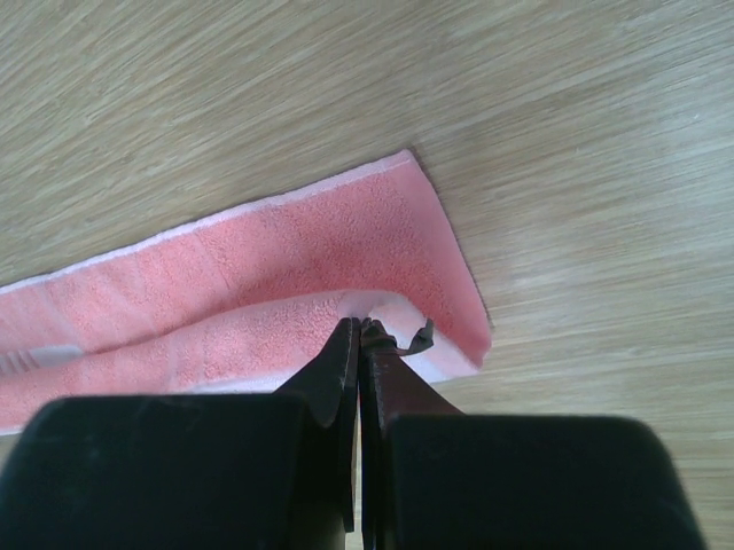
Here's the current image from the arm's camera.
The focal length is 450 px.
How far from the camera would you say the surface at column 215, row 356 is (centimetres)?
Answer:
28.6cm
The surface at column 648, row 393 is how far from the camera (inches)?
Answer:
8.4in
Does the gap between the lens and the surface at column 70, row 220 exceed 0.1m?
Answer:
Yep
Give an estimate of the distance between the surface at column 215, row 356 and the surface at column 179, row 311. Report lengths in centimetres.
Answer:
4.3cm
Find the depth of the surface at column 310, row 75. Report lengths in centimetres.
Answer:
20.5cm
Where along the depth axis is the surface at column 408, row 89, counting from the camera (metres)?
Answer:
0.193m
